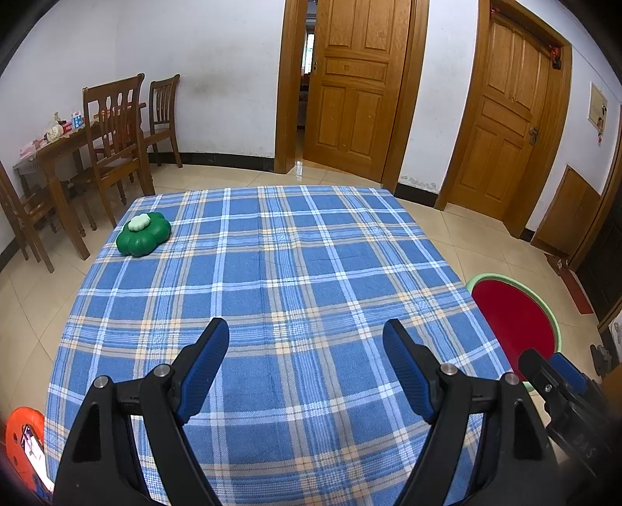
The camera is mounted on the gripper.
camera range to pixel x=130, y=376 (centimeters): 17
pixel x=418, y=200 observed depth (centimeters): 170
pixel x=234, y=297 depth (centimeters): 26
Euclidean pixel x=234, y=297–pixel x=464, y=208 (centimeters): 219
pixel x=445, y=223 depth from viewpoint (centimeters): 154
